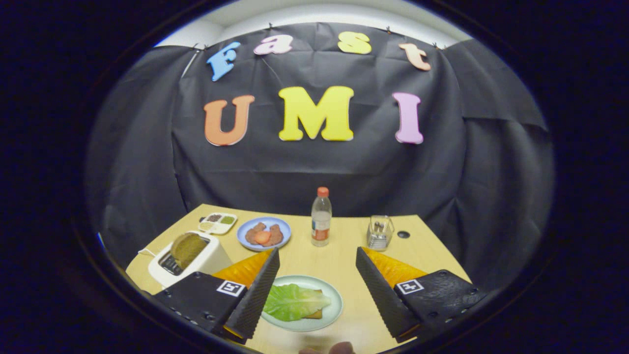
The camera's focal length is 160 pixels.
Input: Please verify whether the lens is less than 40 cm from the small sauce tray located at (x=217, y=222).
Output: no
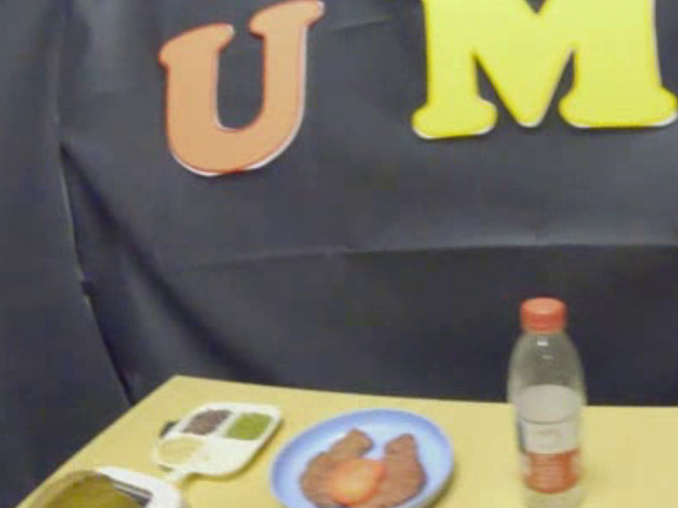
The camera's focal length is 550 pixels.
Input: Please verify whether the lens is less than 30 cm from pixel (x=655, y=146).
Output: no
